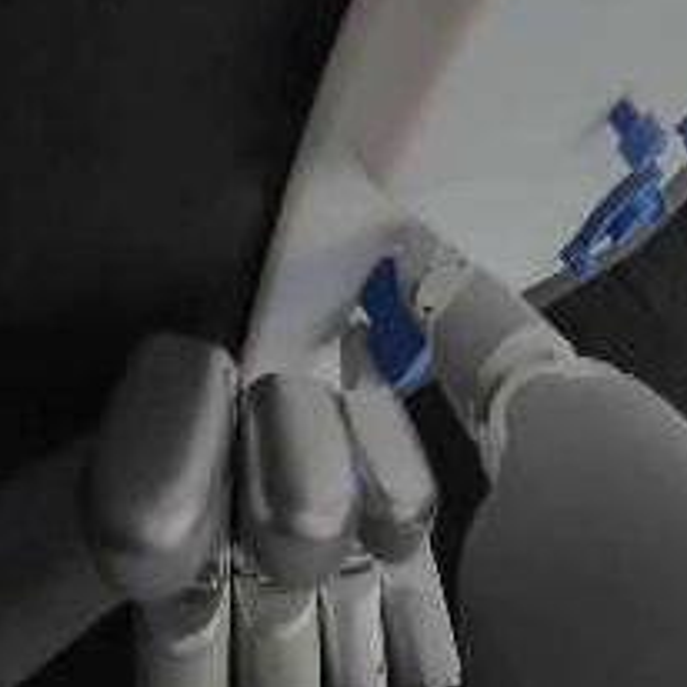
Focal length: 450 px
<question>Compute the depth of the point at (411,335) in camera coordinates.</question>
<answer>11.8cm.</answer>
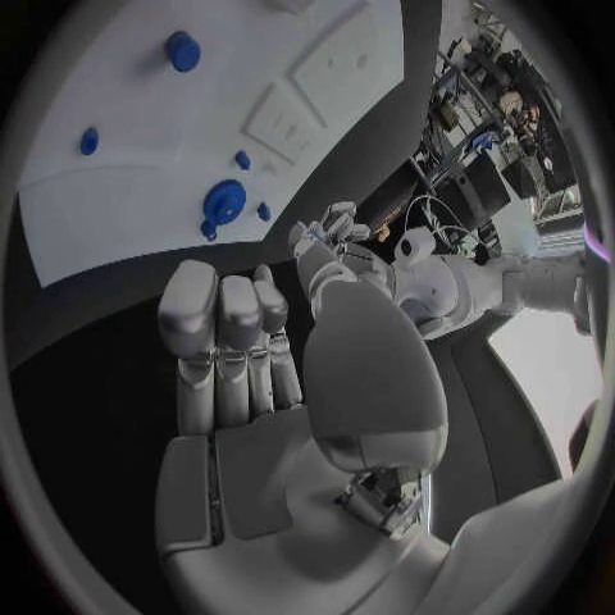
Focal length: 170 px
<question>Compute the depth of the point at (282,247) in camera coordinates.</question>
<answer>51.3cm.</answer>
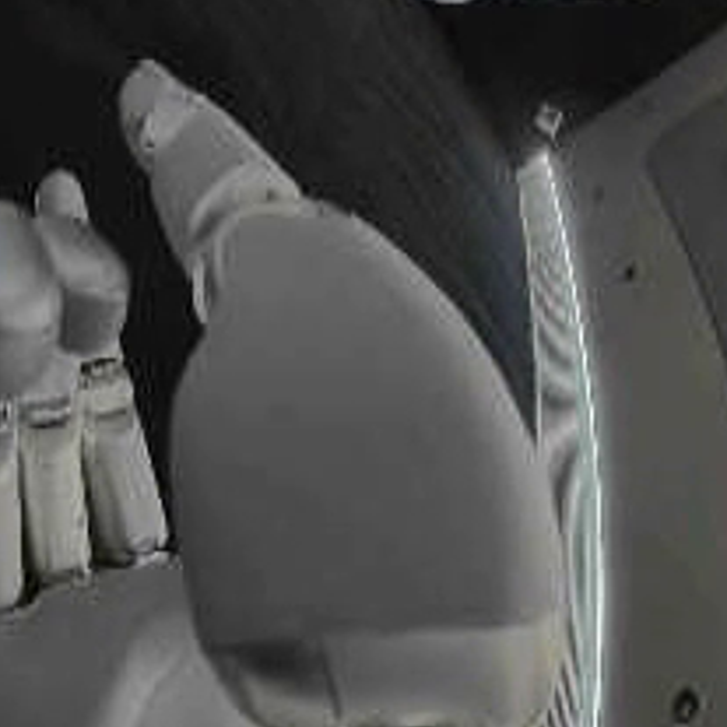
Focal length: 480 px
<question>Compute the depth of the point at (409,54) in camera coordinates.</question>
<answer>191.0cm.</answer>
